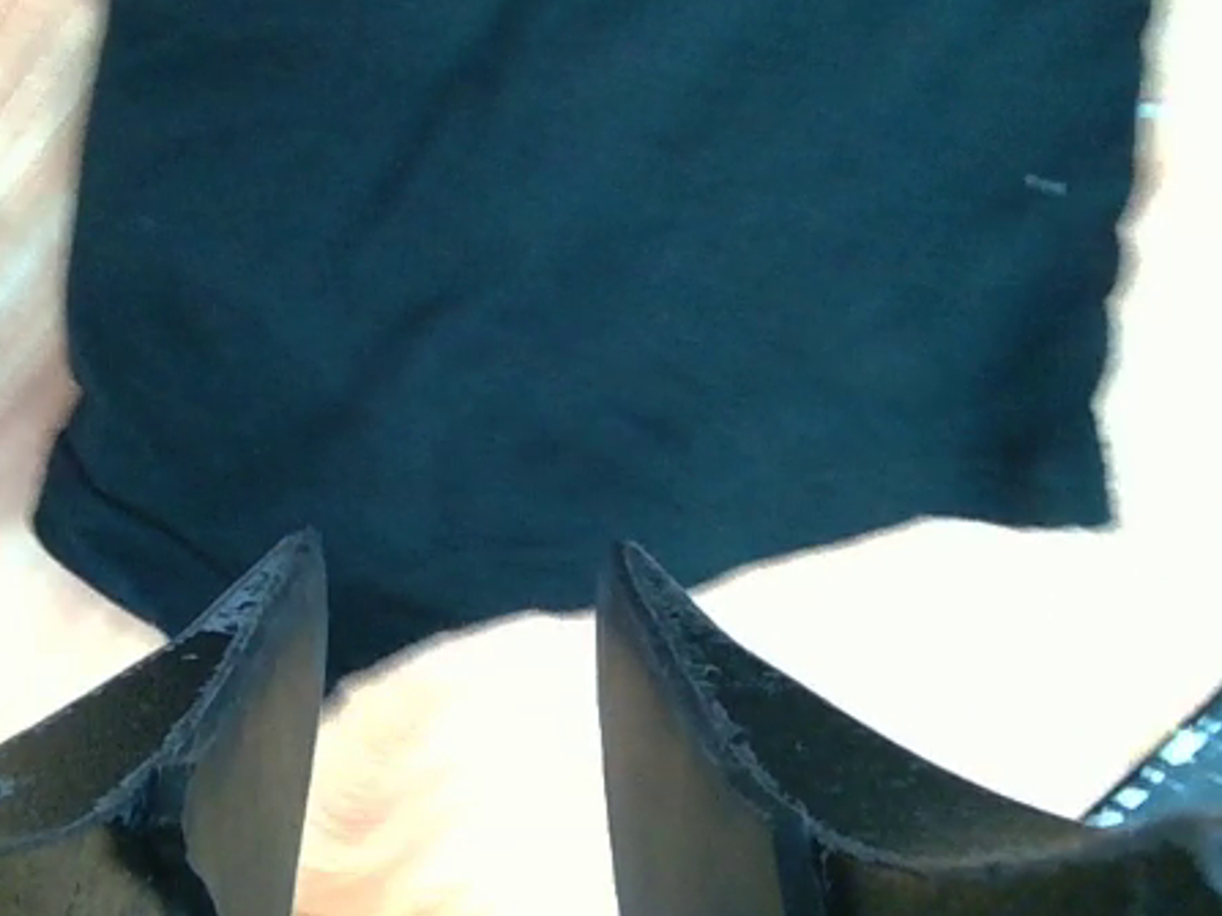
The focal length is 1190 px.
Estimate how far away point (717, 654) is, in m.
0.105
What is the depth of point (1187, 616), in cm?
28.2
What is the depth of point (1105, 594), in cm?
27.3
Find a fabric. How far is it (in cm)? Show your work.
Pixel: (608, 168)
Opposite edges: (77, 217), (1119, 217)
Apparent size = 1119 − 77 = 1042 px
Real size ≈ 18.6 cm
Distance = focal length × real size ÷ apparent size = 1190 × 18.6 ÷ 1042 = 21.2 cm
